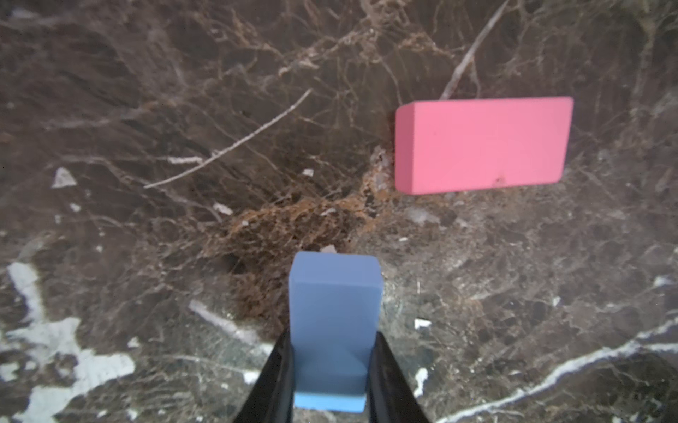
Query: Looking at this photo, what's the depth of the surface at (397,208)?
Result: I'd say 10 cm.
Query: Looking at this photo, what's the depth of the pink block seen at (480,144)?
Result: I'd say 8 cm.
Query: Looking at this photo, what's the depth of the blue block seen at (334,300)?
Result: I'd say 7 cm.
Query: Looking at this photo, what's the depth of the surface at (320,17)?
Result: I'd say 8 cm.
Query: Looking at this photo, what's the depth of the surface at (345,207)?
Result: I'd say 10 cm.
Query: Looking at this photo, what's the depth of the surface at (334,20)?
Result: I'd say 8 cm.
